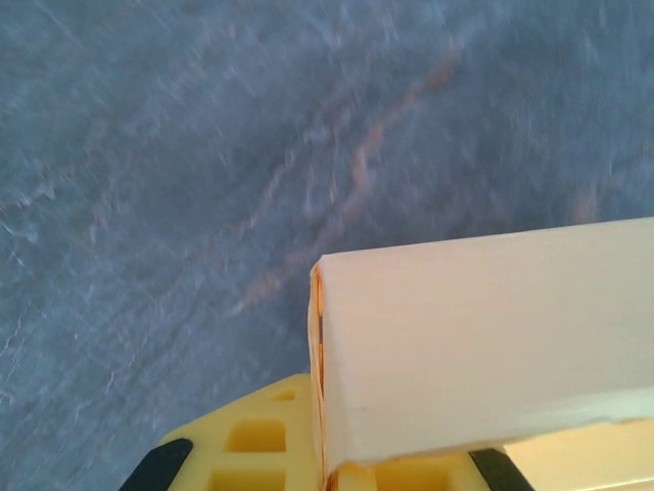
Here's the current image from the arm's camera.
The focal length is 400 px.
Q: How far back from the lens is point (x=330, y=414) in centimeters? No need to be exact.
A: 6 cm.
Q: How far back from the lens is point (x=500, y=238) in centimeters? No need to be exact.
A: 8 cm.
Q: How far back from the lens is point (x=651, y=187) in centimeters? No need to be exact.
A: 20 cm.
